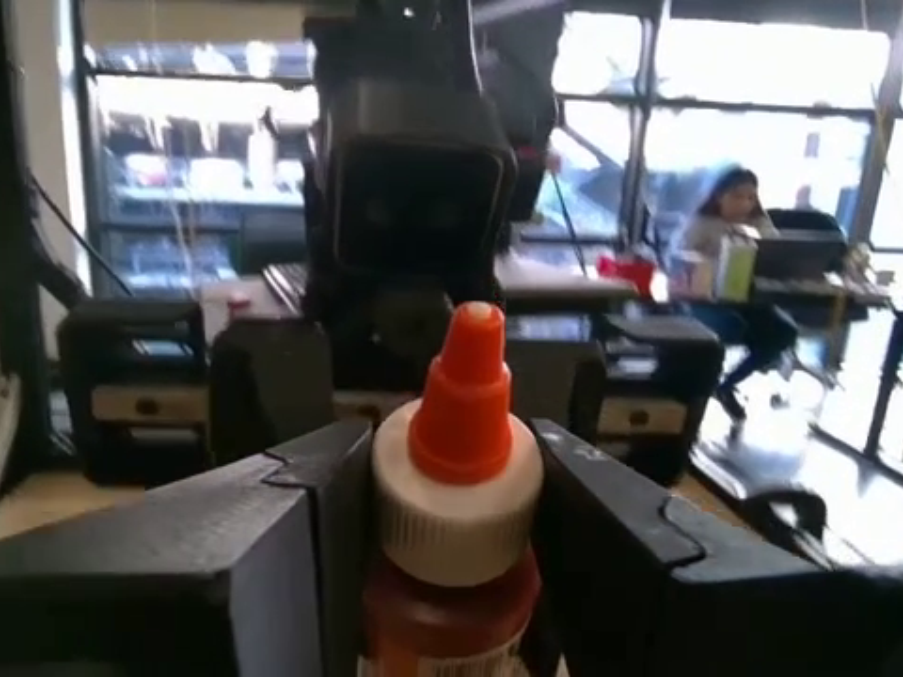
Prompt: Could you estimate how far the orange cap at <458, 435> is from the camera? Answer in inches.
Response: 3.3 in

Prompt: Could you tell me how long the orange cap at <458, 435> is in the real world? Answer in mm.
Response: 25 mm

